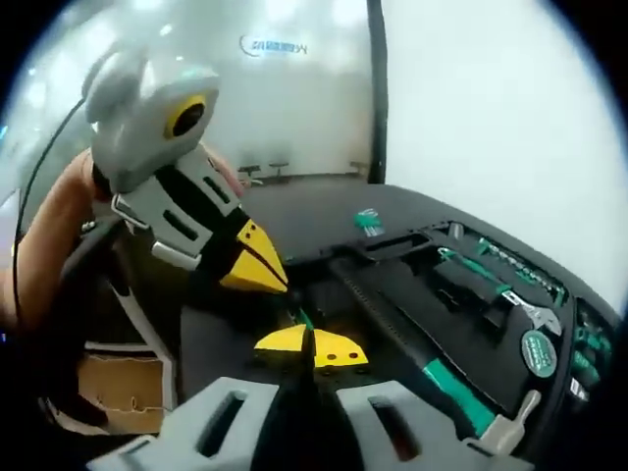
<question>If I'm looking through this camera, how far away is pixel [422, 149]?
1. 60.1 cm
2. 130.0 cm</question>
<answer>1. 60.1 cm</answer>
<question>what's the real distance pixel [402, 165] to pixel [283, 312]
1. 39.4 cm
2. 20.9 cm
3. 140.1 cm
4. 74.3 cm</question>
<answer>4. 74.3 cm</answer>
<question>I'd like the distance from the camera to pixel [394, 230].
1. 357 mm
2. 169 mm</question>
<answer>1. 357 mm</answer>
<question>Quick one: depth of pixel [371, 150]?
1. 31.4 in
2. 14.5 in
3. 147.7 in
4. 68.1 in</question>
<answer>1. 31.4 in</answer>
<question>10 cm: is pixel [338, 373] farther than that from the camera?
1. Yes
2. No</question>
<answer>2. No</answer>
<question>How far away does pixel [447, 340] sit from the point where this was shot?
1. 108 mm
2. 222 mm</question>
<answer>1. 108 mm</answer>
